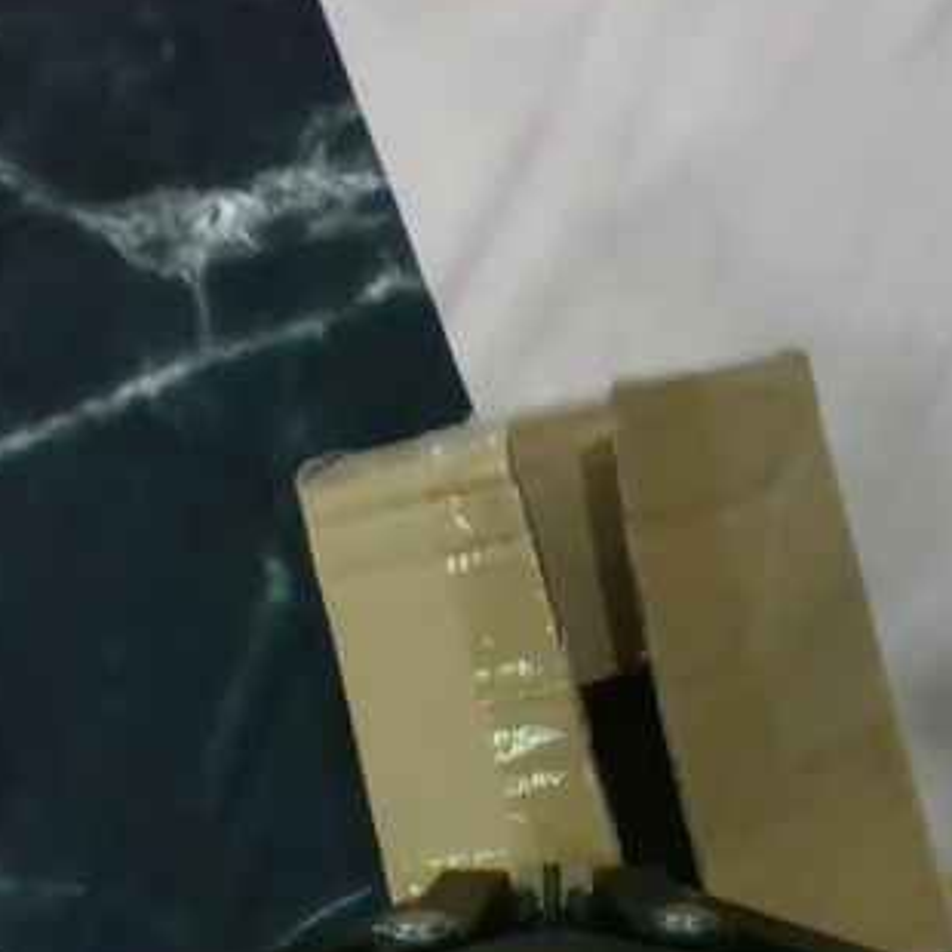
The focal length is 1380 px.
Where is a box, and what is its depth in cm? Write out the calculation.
Location: (591, 572)
Endpoints: (364, 771), (876, 643)
Size in the image = √((876 − 364)² + (771 − 643)²) = 528 px
True size ≈ 10.8 cm
Depth = focal length × true size ÷ size in the image = 1380 × 10.8 ÷ 528 = 28.2 cm
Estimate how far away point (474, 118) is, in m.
0.429
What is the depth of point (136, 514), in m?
0.430
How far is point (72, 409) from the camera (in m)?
0.431
